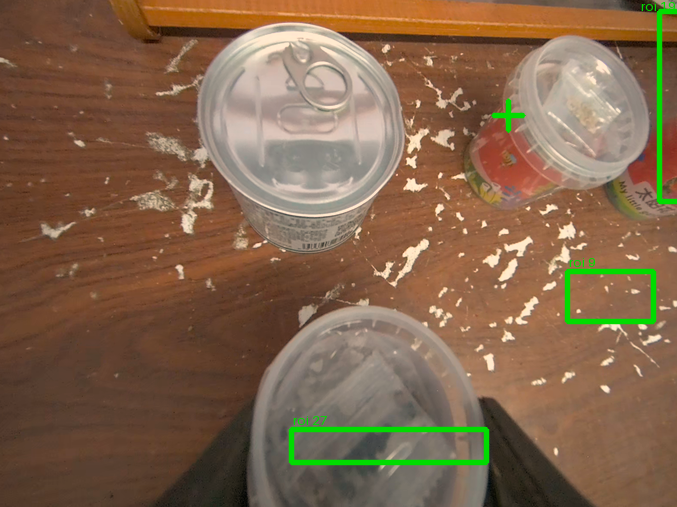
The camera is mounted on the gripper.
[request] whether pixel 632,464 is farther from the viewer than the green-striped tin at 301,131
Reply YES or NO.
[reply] YES
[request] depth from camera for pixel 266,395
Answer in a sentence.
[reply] Measured from the camera, pixel 266,395 is 7.9 cm away.
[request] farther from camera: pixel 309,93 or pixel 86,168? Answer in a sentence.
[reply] Of pixel 309,93 and pixel 86,168, the one farther from the camera is pixel 86,168.
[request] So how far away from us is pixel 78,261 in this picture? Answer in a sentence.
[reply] The distance between the lens and pixel 78,261 is 14.7 cm.
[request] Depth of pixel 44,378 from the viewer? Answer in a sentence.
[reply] The distance between the lens and pixel 44,378 is 13.7 cm.
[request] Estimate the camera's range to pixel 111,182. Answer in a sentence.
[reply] Pixel 111,182 appears at a camera distance of 15.6 cm.
